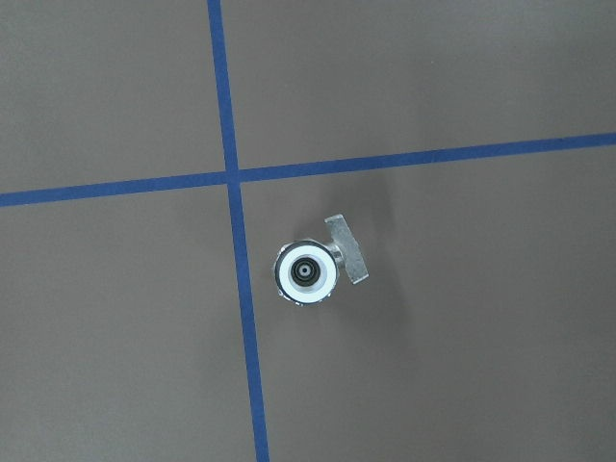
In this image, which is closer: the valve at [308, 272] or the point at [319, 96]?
valve at [308, 272]

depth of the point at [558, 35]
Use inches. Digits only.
14.3

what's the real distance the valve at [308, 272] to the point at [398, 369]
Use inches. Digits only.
5.6

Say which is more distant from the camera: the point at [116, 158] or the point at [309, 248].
point at [116, 158]

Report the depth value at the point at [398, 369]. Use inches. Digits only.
14.1

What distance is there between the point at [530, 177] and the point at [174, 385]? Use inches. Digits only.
13.0

